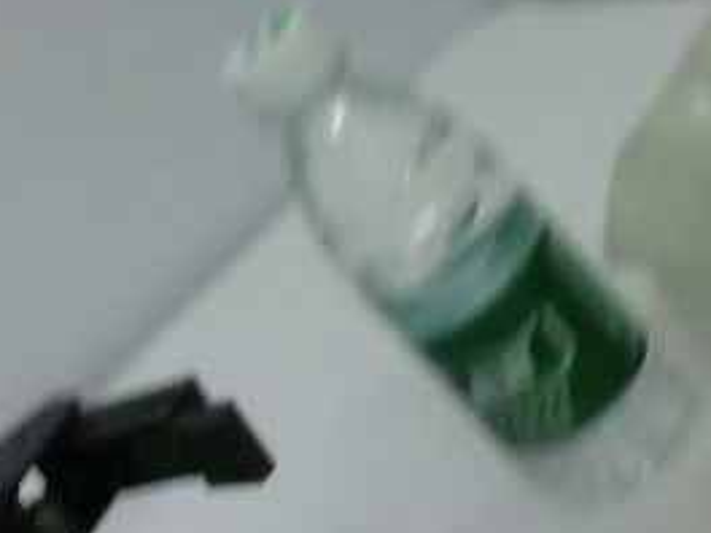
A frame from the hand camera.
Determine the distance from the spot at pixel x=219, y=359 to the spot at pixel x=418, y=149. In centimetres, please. 36.7 cm
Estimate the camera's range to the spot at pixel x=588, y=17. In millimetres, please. 831 mm
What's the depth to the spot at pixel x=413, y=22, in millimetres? 918 mm
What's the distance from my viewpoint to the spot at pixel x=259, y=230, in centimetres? 90.6 cm
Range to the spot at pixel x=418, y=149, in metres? 0.462 m
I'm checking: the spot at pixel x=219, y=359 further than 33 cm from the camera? yep
